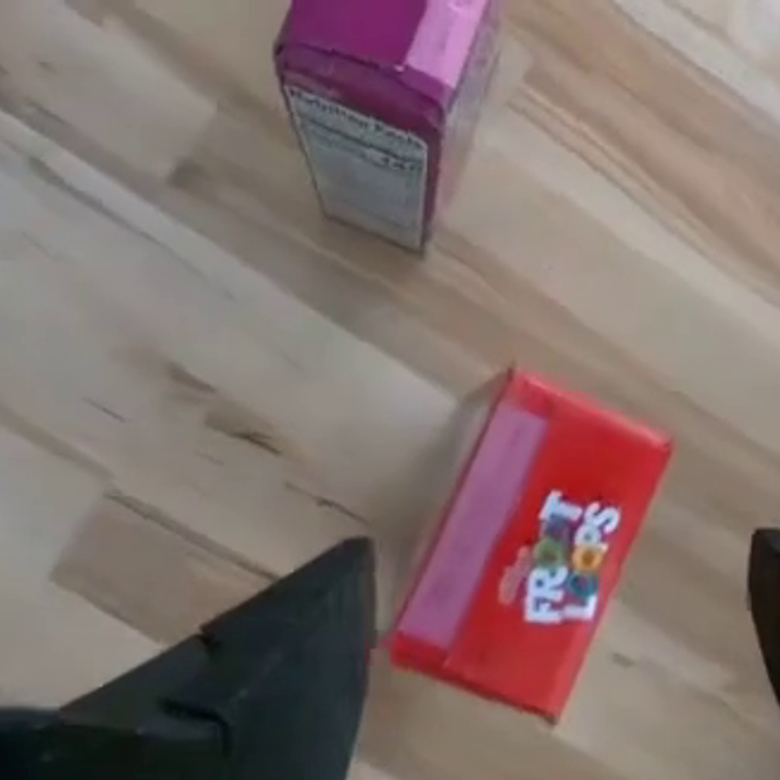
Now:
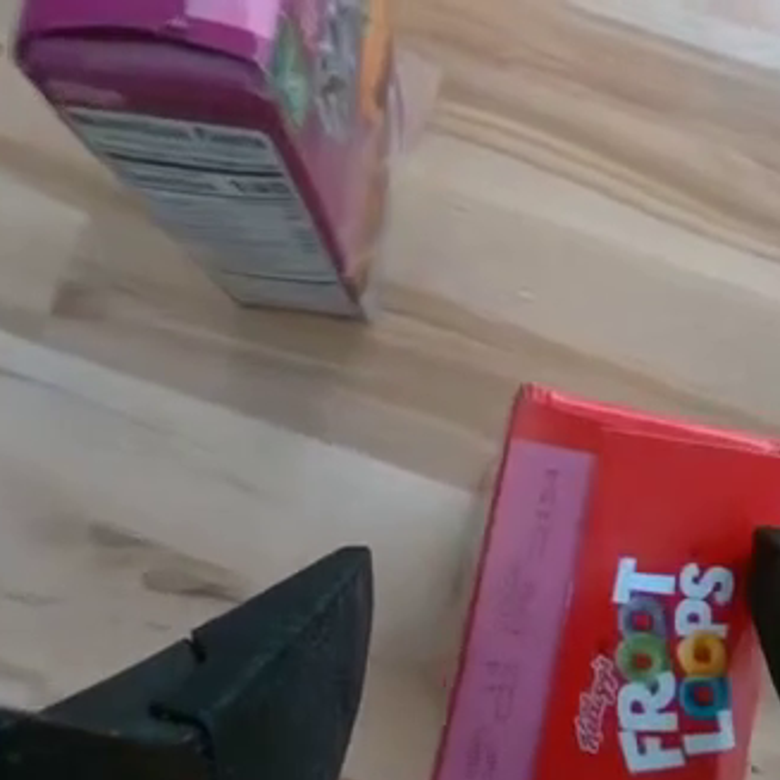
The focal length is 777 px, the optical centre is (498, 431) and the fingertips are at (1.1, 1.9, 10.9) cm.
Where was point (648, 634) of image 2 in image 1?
[557, 541]
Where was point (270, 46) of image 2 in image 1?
[451, 92]
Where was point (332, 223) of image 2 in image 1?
[436, 194]
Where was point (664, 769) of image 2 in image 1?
[546, 622]
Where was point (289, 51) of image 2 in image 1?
[459, 93]
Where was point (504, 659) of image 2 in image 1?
[466, 536]
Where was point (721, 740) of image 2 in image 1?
[585, 613]
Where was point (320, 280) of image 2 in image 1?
[406, 225]
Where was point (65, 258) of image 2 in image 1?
[190, 141]
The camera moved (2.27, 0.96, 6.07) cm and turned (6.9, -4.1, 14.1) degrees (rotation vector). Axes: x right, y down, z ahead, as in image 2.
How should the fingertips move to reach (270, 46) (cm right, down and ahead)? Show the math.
In image 1: (451, 92)
Lens distortion: small
Corrected for the turn = (451, 92) rotated by (-6.9, 4.1, -14.1) degrees = (441, 213)
Parallax in x = 441 − 270 = 171 px
Pixels from centre = 441 − 498 = -57 px
Depth = (focal length × move right − pixels from centre × move ahead) / parallax = (777 × 2.27 − (-57) × 6.07) / 171 = (1763.79 − (-345.99)) / 171 = 2109.78 / 171 = 12.3 cm
Right of the camera = (x − centre x) × depth / focal length = (270 − 498) × 12.3 / 777 = -3.6 cm
Down from the camera = (y − centre y) × depth / focal length = (46 − 431) × 12.3 / 777 = -6.1 cm
Offset = (right, down, depth) − fingertips = (-3.6, -6.1, 12.3) − (1.1, 1.9, 10.9) = (-4.7, -8.0, 1.4) cm
If I closed now, would that point be between the fingertips? no
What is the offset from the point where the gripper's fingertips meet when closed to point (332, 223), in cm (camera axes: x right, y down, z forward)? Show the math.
In image 1: (436, 194)
Lens distortion: small
Corrected for the turn = (436, 194) rotated by (-6.9, 4.1, -14.1) degrees = (449, 308)
Parallax in x = 449 − 332 = 117 px
Pixels from centre = 449 − 498 = -49 px
Depth = (focal length × move right − pixels from centre × move ahead) / parallax = (777 × 2.27 − (-49) × 6.07) / 117 = (1763.79 − (-297.43)) / 117 = 2061.22 / 117 = 17.6 cm
Right of the camera = (x − centre x) × depth / focal length = (332 − 498) × 17.6 / 777 = -3.8 cm
Down from the camera = (y − centre y) × depth / focal length = (223 − 431) × 17.6 / 777 = -4.7 cm
Offset = (right, down, depth) − fingertips = (-3.8, -4.7, 17.6) − (1.1, 1.9, 10.9) = (-4.9, -6.6, 6.7) cm
If I closed now, would that point be between the fingertips? no
